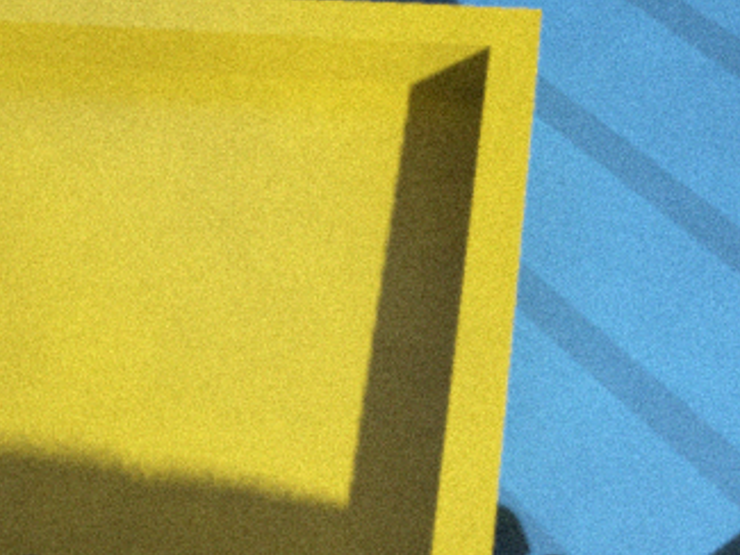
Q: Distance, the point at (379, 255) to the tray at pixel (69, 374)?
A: About 0.057 meters
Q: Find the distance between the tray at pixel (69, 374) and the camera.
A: About 0.168 meters
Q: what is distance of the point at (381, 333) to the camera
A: About 0.164 meters
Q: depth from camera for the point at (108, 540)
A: About 0.157 meters
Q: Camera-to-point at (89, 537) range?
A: About 0.157 meters
